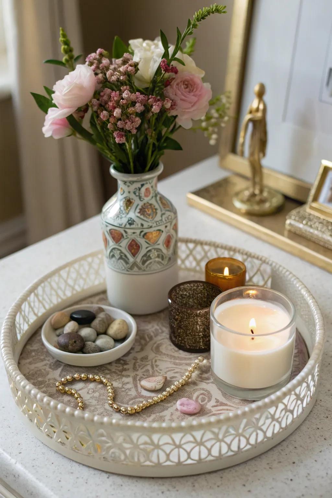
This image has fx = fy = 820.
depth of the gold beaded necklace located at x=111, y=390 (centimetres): 82.5
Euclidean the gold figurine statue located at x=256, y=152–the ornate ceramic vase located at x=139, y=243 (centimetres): 28.9
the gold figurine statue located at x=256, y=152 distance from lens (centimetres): 110.3
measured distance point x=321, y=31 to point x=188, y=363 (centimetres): 46.4
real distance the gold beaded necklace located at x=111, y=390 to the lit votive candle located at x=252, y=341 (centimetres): 15.2
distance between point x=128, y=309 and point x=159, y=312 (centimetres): 3.8
